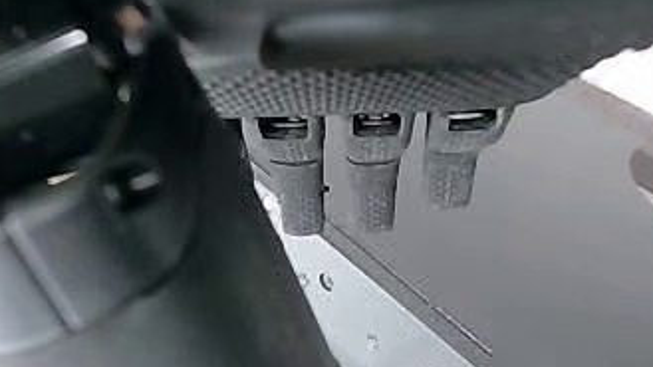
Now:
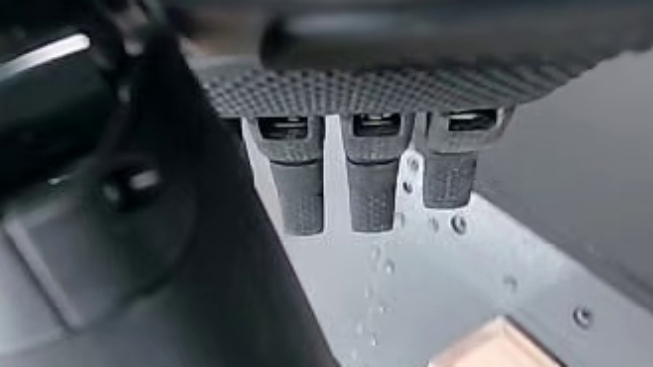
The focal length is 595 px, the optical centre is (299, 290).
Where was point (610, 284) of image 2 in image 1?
[460, 348]
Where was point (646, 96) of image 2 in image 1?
[514, 163]
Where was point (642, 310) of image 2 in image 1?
out of view
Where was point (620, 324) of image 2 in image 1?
out of view
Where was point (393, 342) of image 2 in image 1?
out of view
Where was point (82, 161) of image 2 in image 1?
on the gripper
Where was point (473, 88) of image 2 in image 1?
on the gripper
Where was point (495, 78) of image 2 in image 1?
on the gripper
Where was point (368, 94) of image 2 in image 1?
on the gripper
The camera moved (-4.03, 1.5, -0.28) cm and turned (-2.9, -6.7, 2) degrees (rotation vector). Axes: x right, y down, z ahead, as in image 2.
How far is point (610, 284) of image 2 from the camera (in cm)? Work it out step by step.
In image 1: (460, 348)
Lens distortion: small
With the camera's turn undone = (460, 348) rotated by (2.9, 6.7, -2) degrees = (538, 312)
Shift in x = 538 − 610 = -72 px
Pixels from centre = 538 − 299 = 239 px
Depth = (focal length × move right − pixels from centre × move ahead) ÷ shift = (595 × (-4.03) − 239 × (-0.28)) ÷ (-72) = (-2397.85 − (-66.92)) ÷ (-72) = -2330.93 ÷ (-72) = 32.4 cm
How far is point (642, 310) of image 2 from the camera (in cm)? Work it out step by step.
In image 1: out of view, so can't triangulate
Estimated depth ≈ 30.9 cm
